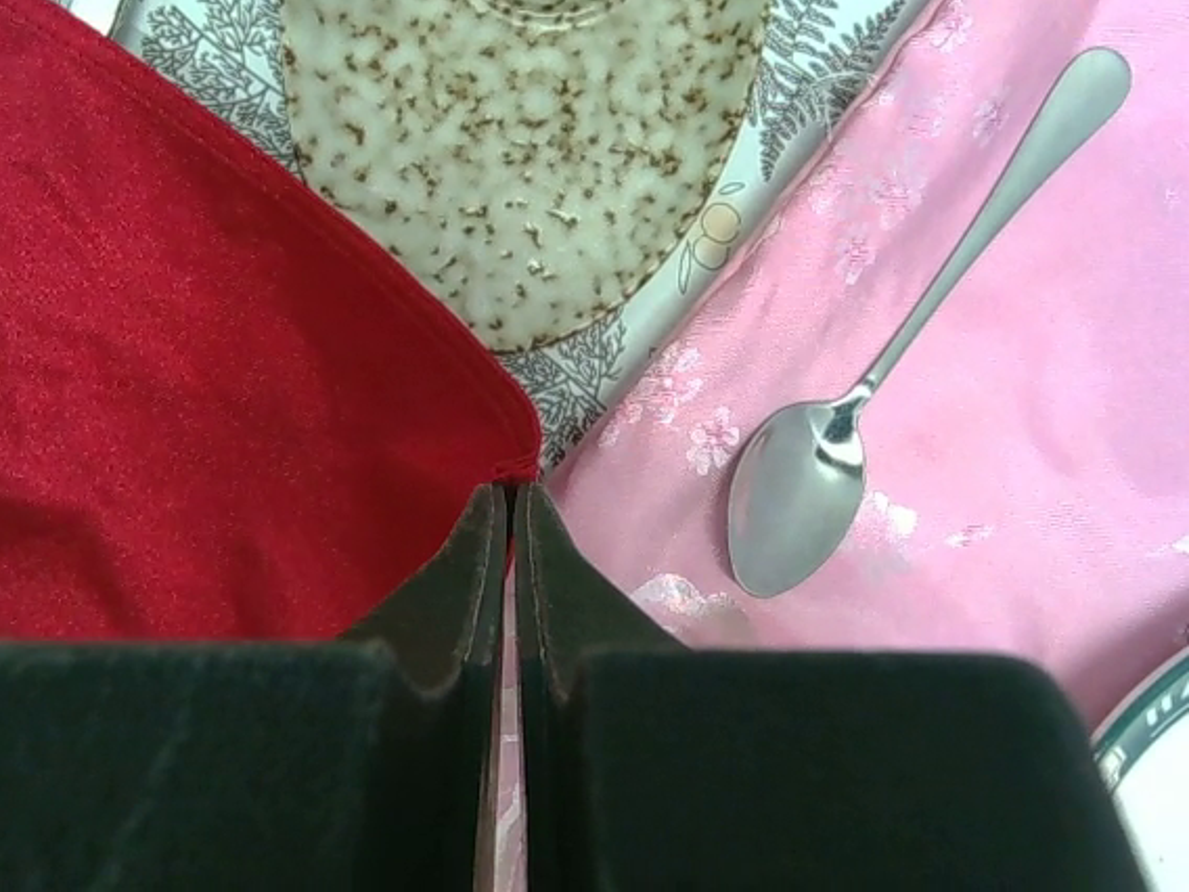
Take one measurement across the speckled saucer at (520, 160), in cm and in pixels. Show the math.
Physical span: about 11.0 cm
Opposite edges: (295, 153), (745, 106)
Span in pixels = sqrt((745 - 295)^2 + (153 - 106)^2) = 452 px
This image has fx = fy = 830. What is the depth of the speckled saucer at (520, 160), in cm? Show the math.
Depth = focal length * physical span / span in pixels = 830 * 11.0 / 452 = 20.2 cm
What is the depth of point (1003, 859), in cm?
2.9
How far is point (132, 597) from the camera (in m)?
0.206
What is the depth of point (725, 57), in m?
0.203
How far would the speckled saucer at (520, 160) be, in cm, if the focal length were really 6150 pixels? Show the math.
Depth = focal length * physical span / span in pixels = 6150 * 11.0 / 452 = 149.7 cm
